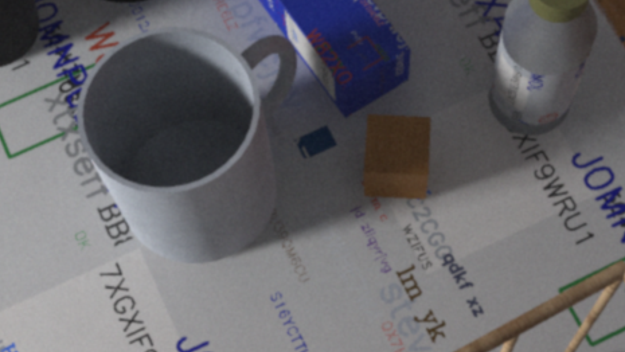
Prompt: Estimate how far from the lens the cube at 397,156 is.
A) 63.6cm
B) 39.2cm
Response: A

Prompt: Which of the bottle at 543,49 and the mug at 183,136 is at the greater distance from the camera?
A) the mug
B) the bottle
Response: A

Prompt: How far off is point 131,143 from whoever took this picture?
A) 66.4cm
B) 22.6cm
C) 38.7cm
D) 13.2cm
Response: A

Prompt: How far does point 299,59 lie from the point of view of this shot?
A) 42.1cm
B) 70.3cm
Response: B

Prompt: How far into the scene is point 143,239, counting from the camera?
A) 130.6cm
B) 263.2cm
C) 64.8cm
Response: C

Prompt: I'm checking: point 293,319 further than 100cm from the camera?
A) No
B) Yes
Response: A

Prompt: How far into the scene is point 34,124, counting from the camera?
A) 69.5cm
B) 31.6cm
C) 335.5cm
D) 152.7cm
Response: A

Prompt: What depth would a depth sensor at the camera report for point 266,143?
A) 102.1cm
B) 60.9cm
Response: B

